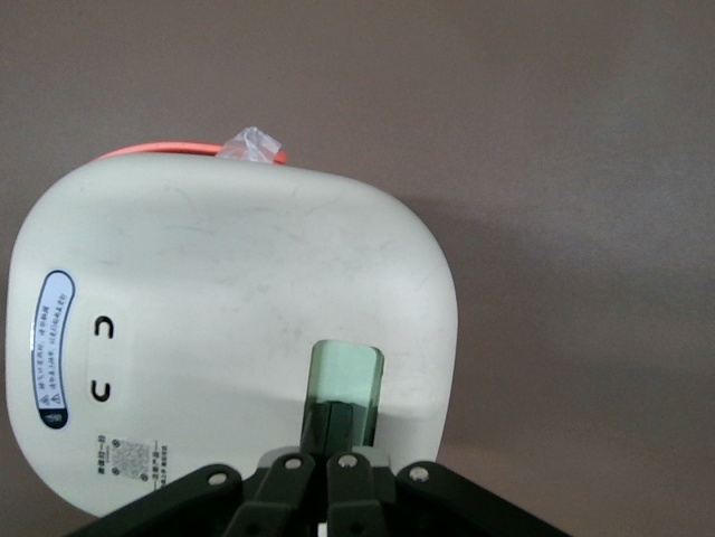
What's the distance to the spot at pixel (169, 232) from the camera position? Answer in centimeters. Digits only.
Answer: 15.5
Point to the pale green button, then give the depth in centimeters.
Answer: (349, 373), 15.3 cm
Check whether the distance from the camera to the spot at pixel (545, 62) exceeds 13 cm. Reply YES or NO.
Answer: YES.
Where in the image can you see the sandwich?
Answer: No sandwich in view.
